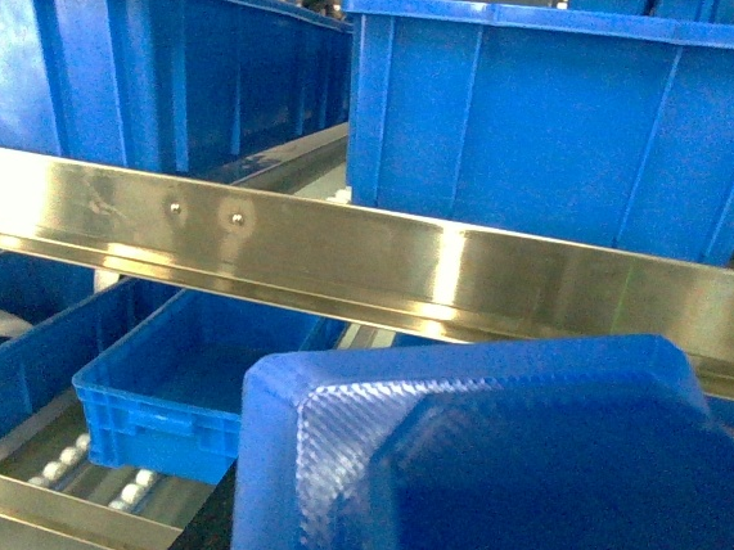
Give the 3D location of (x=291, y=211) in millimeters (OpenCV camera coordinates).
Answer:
(-58, -48, 401)

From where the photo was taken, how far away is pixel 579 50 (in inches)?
14.38

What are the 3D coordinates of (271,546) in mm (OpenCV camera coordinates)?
(-13, 37, 70)

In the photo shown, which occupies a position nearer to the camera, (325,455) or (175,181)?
(325,455)

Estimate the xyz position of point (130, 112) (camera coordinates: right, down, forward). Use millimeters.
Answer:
(-197, -135, 439)

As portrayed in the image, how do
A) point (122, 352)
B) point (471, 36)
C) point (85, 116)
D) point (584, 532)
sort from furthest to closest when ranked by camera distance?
point (122, 352) → point (85, 116) → point (471, 36) → point (584, 532)

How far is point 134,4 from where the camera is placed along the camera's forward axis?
0.404 metres

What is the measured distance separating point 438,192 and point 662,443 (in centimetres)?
37.8

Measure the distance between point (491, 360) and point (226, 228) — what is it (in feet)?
1.220

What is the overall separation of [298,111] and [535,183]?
402 mm

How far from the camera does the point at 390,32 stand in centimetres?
38.6

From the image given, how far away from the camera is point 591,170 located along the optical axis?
1.304 ft

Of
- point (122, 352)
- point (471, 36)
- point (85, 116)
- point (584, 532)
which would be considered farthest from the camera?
point (122, 352)

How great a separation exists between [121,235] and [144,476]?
0.554 meters

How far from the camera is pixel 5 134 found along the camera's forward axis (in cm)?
47.1

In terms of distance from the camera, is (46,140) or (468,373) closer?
(468,373)

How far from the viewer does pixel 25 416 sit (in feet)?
2.936

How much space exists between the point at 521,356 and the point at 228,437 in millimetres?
748

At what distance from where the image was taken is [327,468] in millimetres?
70

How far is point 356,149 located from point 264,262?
0.397 feet

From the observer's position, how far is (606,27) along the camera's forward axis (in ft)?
1.143

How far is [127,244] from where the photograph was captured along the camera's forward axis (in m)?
0.452

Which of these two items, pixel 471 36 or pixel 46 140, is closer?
pixel 471 36
